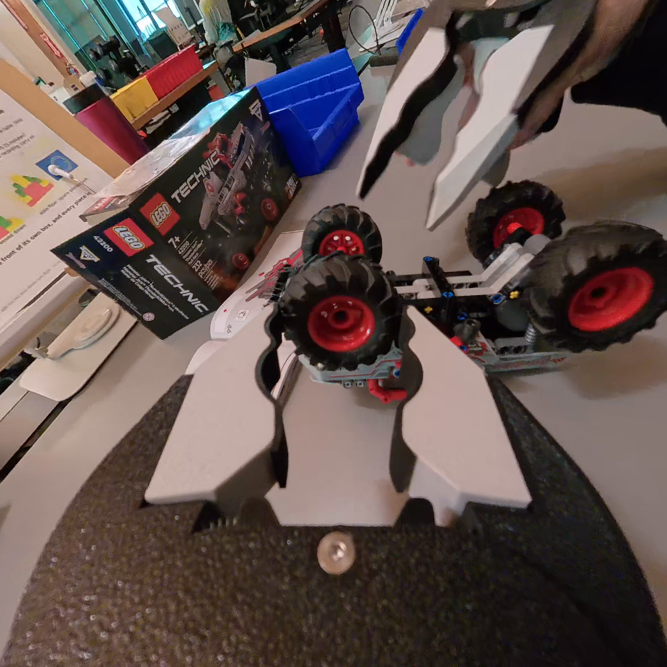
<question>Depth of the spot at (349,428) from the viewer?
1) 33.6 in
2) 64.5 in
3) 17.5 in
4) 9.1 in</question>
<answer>4</answer>
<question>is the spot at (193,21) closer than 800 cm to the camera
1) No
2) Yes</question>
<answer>2</answer>
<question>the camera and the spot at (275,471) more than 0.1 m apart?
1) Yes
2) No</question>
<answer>2</answer>
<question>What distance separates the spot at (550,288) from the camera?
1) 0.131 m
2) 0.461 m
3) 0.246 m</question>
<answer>1</answer>
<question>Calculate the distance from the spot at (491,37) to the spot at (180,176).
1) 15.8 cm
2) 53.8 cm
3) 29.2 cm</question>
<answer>3</answer>
